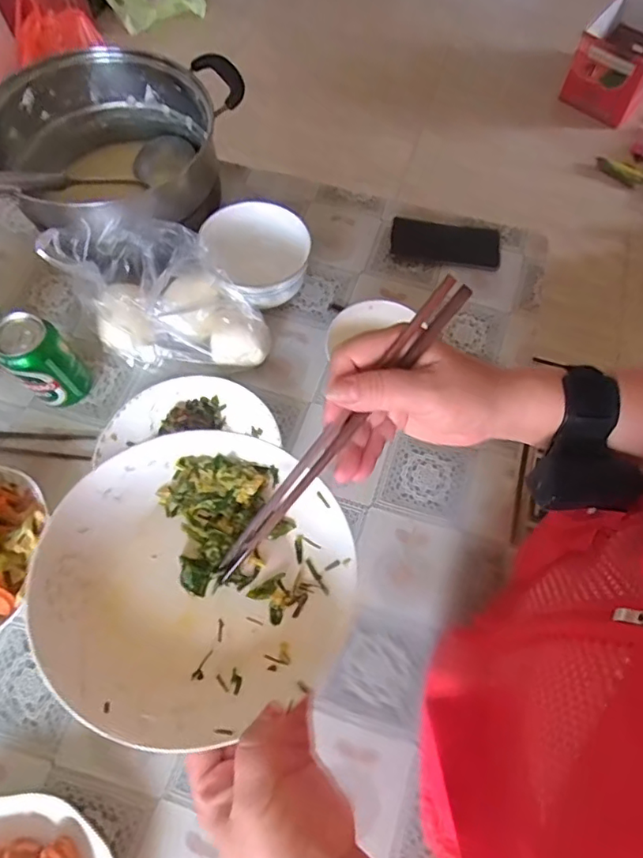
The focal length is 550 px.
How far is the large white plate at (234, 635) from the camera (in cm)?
37.2
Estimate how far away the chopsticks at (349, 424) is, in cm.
35.4
